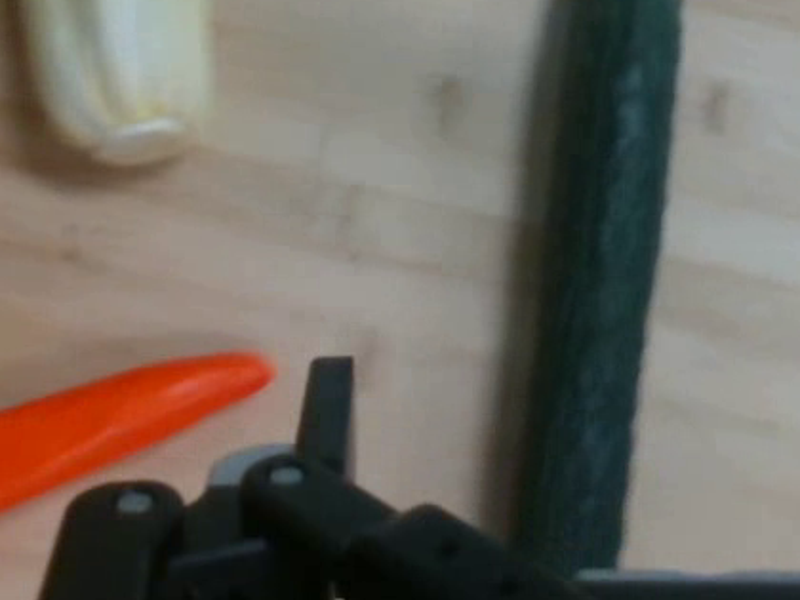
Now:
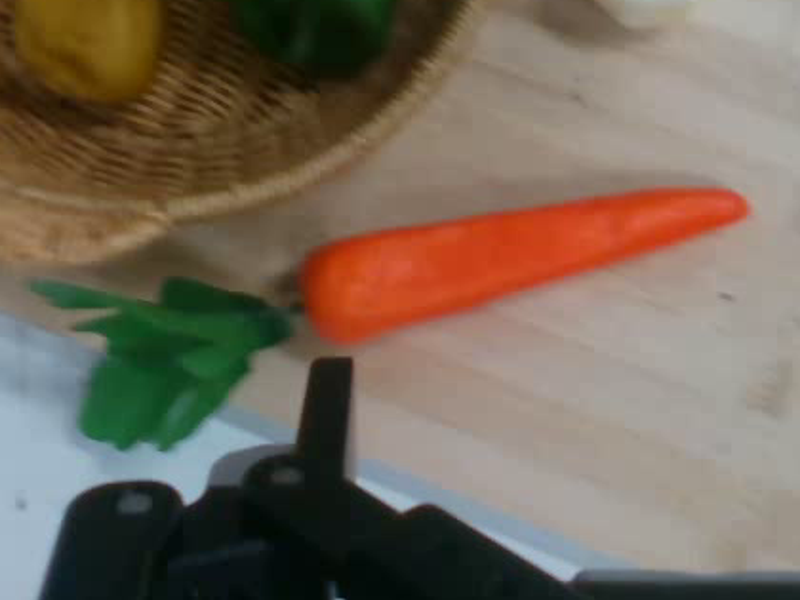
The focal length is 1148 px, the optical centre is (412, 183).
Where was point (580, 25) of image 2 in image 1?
[70, 165]
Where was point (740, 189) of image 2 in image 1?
[267, 347]
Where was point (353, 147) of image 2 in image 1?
out of view
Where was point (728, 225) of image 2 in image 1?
[255, 393]
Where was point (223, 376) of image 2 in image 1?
out of view
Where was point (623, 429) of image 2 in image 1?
out of view
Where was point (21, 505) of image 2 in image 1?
out of view
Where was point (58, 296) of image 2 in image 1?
out of view
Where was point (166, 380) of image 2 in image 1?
out of view
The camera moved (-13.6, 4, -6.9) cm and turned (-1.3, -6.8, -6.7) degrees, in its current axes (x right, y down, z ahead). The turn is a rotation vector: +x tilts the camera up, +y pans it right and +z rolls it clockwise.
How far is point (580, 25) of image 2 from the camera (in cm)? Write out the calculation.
Same point in image 1: (70, 165)
Lens distortion: small
Corrected for the turn = (70, 165) rotated by (1.3, 6.8, 6.7) degrees = (219, 109)
Parallax in x = 219 - 580 = -361 px
Pixels from centre = 219 - 412 = -193 px
Depth = (focal length * move right - pixels from centre * move ahead) / parallax = (1148 * (-13.6) - (-193) * (-6.9)) / (-361) = (-15612.8 - 1331.7) / (-361) = -16944.5 / (-361) = 46.9 cm
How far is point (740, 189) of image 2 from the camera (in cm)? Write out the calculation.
Same point in image 1: (267, 347)
Lens distortion: small
Corrected for the turn = (267, 347) rotated by (1.3, 6.8, 6.7) degrees = (388, 309)
Parallax in x = 388 - 740 = -352 px
Pixels from centre = 388 - 412 = -24 px
Depth = (focal length * move right - pixels from centre * move ahead) / parallax = (1148 * (-13.6) - (-24) * (-6.9)) / (-352) = (-15612.8 - 165.6) / (-352) = -15778.4 / (-352) = 44.8 cm
